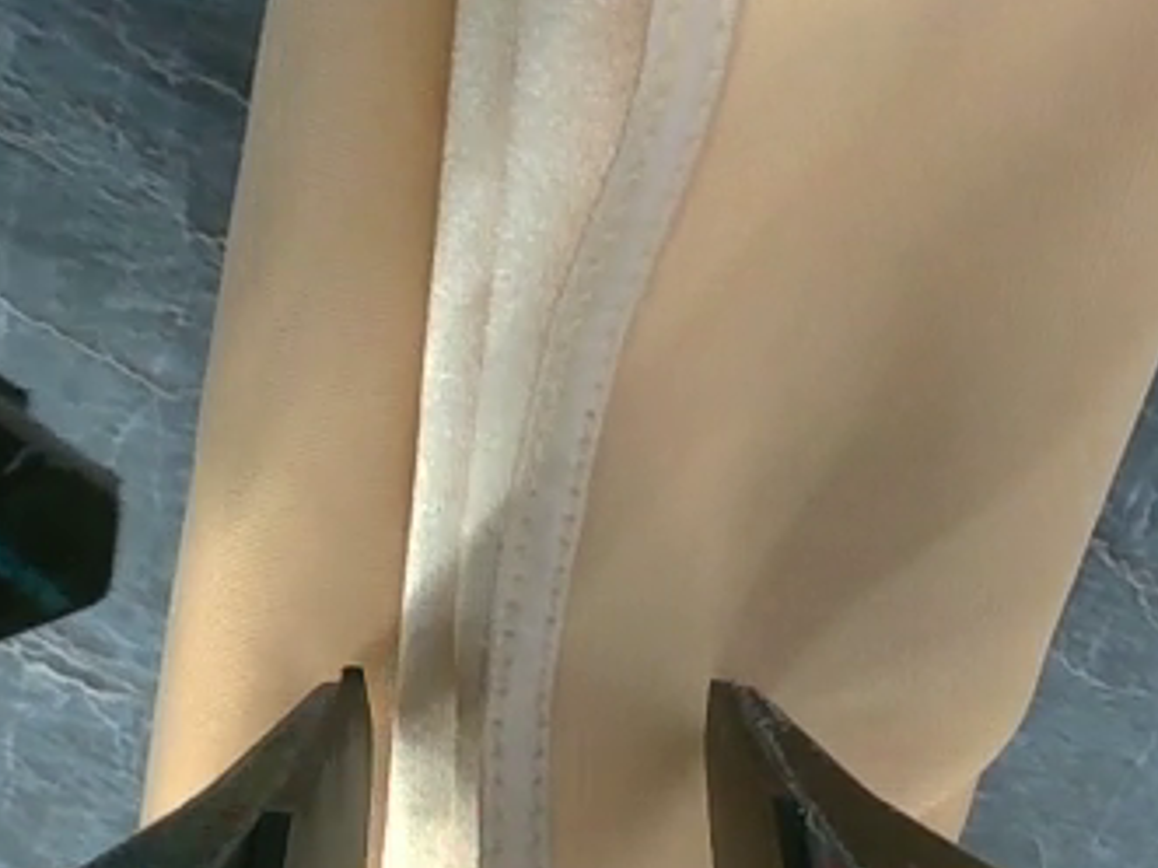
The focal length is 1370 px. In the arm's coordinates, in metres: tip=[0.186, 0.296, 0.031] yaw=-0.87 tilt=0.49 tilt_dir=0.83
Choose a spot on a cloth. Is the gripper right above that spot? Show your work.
Cloth: at (764, 64)
Spot straight below the gripper: (535, 715)
Error right in the image ≈ 0.022 m
Error up in the image ≈ 0.066 m
Image right, in the arm's axes = (cos(yaw), sin(yaw)) = (cos(-0.87), sin(-0.87)) = (0.645, -0.764)
Image up, in the arm's axes = (-sin(yaw), cos(yaw)) = (0.764, 0.645)
Move = error right * image right + error up * image up = 0.022 * (0.645, -0.764) + 0.066 * (0.764, 0.645) = (0.065, 0.026) m
Goal = tip + move = (0.186, 0.296) + (0.065, 0.026) = (0.251, 0.322) m
Length of the move = sqrt(0.065^2 + 0.026^2) = 0.070 m
Lined up (within 0.02 m)? 0.070 >= 0.02, so no
